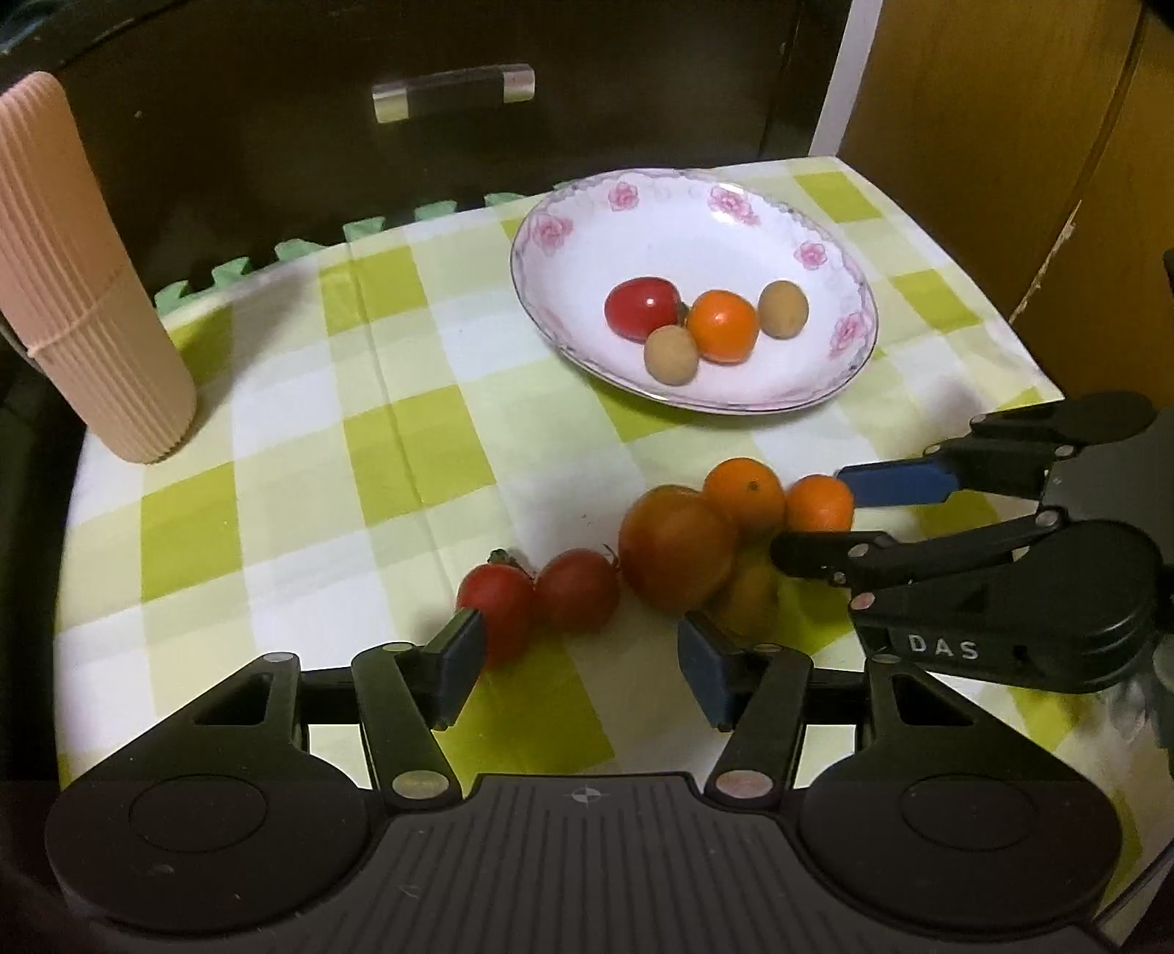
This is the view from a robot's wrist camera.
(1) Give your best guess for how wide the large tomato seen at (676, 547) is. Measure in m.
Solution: About 0.040 m across.
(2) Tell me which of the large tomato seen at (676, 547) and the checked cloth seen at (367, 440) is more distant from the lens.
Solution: I'd go with the checked cloth.
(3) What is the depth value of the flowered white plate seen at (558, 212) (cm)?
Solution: It's 26.5 cm away.
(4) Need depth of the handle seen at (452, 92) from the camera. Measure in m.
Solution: It's roughly 0.232 m from the lens.
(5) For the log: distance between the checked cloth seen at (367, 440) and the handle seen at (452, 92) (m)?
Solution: It's about 0.196 m.
